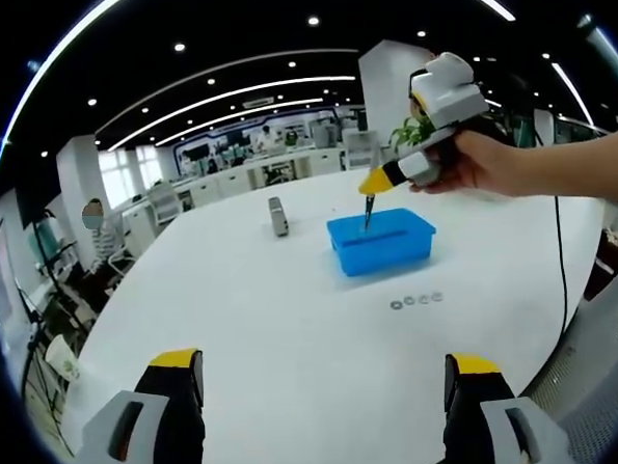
What's the camera's distance to the spot at 155,332?
(a) 58.6cm (b) 27.3cm

(b)

In this image, is the spot at 214,87 over 240cm away from the camera?
(a) Yes (b) No

(a)

Quick one: depth of the spot at 440,176?
(a) 38.2cm (b) 20.9cm

(b)

How far off is the spot at 481,126 from whoever took this picture?
(a) 15.3cm (b) 7.7cm (c) 3.9cm

(a)

